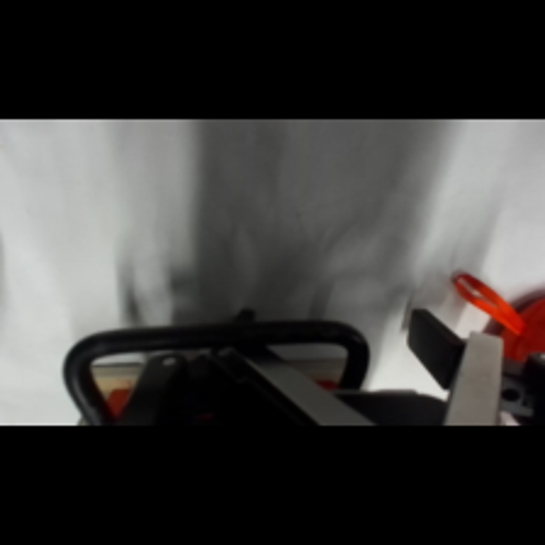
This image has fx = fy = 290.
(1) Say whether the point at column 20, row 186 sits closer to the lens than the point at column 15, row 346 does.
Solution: Yes.
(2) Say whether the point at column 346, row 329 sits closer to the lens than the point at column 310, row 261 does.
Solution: Yes.
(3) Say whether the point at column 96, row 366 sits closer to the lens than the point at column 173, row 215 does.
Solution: No.
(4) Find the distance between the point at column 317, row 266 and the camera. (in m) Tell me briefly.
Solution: I'd estimate 0.144 m.
